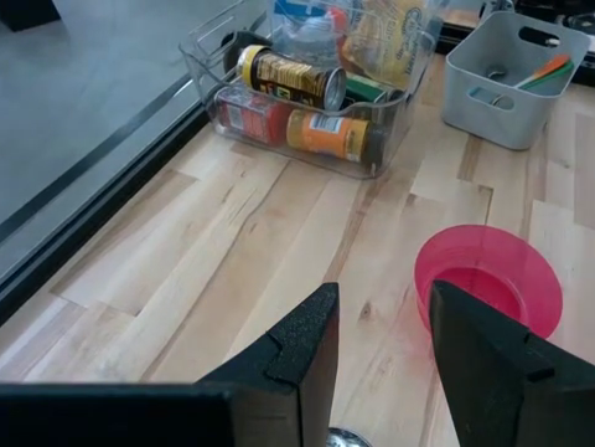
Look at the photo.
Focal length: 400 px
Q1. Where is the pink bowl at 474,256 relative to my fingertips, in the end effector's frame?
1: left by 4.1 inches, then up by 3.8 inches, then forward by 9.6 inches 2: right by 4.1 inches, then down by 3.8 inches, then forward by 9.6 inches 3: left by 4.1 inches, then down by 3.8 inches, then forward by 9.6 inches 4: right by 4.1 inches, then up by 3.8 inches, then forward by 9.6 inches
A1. 2: right by 4.1 inches, then down by 3.8 inches, then forward by 9.6 inches

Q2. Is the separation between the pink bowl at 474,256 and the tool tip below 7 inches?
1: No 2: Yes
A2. 1: No

